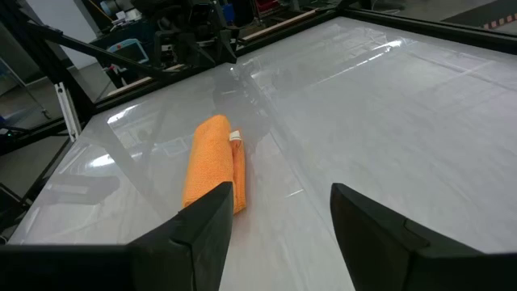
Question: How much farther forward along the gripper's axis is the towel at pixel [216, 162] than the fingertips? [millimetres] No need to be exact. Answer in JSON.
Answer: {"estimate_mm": 172}

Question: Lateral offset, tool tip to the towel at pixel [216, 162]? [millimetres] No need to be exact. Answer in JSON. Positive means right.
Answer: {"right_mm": -59}

